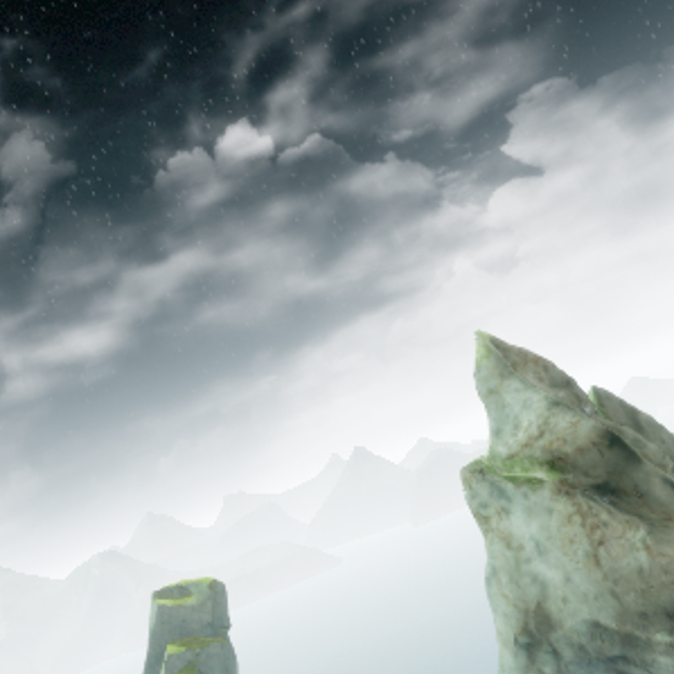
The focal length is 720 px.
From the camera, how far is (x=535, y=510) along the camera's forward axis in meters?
42.8

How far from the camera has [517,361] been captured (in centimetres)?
4774

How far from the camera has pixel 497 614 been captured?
4372 cm

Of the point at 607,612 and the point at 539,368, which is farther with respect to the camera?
the point at 539,368

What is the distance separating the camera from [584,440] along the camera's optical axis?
4289cm

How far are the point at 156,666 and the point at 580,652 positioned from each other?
40966 millimetres

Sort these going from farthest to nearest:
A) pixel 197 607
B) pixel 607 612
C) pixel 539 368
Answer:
pixel 197 607 → pixel 539 368 → pixel 607 612

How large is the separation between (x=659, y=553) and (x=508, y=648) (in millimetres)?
9263

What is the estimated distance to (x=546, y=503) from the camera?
42.6 m

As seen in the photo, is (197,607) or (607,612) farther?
(197,607)

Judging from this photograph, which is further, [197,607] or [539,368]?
[197,607]

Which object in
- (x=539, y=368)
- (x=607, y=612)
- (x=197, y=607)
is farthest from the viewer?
(x=197, y=607)

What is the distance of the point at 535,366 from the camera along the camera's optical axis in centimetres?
4831

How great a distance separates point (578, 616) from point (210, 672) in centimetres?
3724

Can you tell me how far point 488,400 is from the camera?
4666 centimetres

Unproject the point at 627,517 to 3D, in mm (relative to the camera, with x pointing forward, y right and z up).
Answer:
(41244, 13885, -8223)

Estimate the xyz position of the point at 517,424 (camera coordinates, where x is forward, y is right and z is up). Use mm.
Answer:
(45119, 9742, -4364)

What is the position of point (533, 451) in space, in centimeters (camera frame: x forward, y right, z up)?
(4389, 1021, -564)

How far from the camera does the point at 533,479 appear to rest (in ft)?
142

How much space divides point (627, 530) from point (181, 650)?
42.0 metres

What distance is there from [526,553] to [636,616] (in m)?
5.34

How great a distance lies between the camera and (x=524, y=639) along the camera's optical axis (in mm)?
42510

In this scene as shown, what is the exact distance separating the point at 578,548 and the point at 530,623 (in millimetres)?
4511
